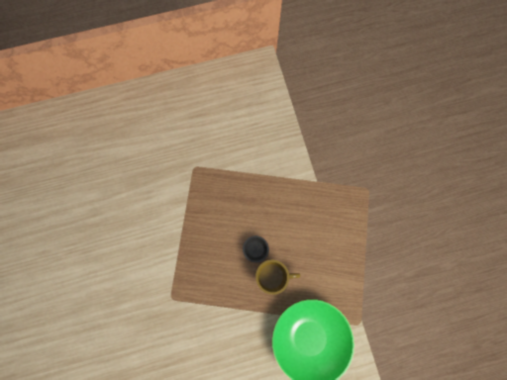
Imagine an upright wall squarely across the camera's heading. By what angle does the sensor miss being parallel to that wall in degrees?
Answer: 78°
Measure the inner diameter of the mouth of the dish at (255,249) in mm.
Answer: 53 millimetres
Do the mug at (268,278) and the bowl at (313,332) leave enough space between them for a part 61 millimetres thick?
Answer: no
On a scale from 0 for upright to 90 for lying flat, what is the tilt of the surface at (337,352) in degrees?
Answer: 50°
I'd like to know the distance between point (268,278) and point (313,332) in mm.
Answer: 151 millimetres
